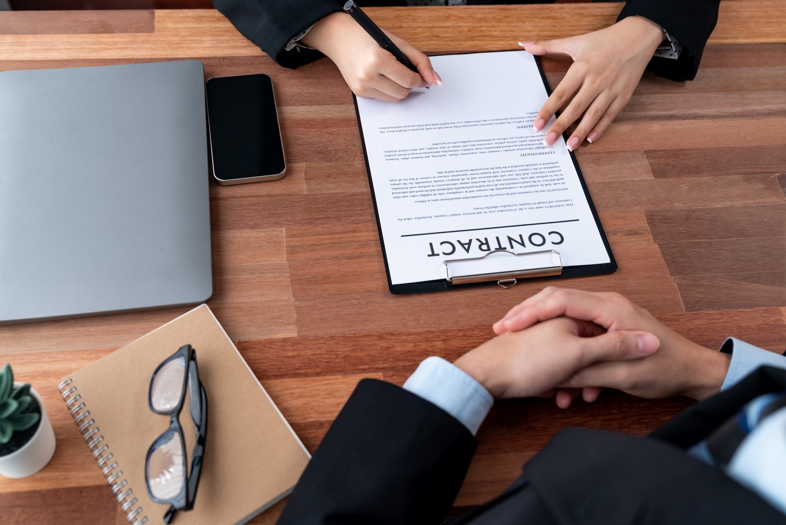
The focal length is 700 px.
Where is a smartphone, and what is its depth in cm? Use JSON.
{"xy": [244, 130], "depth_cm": 73.5}
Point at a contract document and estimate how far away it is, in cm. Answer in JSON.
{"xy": [475, 174], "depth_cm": 74.1}
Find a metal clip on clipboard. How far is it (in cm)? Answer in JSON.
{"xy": [504, 267], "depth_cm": 67.9}
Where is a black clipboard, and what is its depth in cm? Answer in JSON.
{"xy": [493, 276], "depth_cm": 67.3}
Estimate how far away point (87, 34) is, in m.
0.790
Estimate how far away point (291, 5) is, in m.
0.782
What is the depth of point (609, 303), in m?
0.633
